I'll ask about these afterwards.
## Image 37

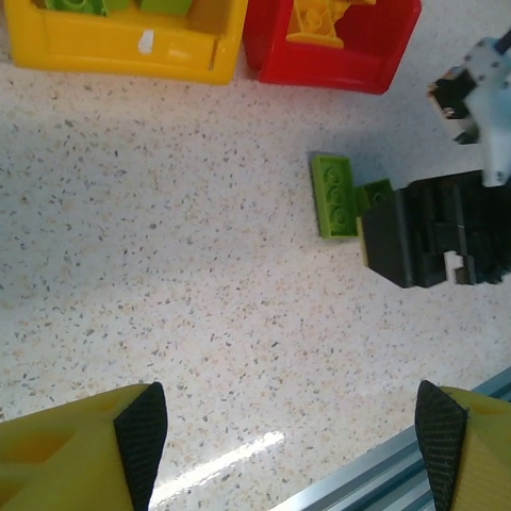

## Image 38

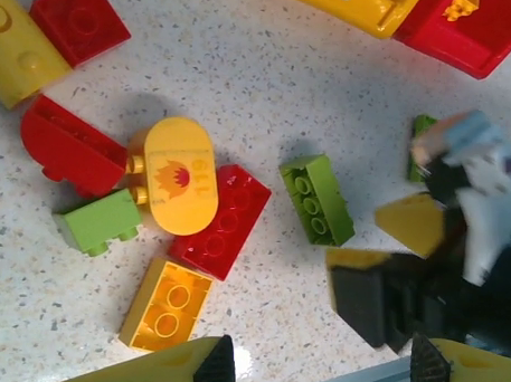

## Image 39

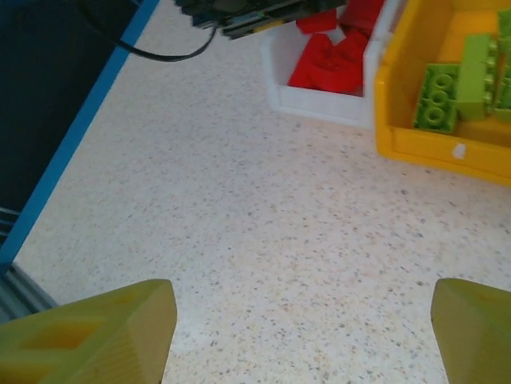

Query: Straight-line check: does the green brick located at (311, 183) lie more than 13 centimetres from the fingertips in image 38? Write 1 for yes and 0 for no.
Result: 1
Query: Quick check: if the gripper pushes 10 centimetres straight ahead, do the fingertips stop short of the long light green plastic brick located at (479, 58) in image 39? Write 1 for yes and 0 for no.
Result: 1
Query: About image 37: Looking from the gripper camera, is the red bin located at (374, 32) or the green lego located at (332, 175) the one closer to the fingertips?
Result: The green lego.
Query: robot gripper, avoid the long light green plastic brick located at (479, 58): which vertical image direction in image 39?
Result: Down.
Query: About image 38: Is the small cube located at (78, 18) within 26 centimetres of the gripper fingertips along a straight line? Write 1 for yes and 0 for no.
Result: 1
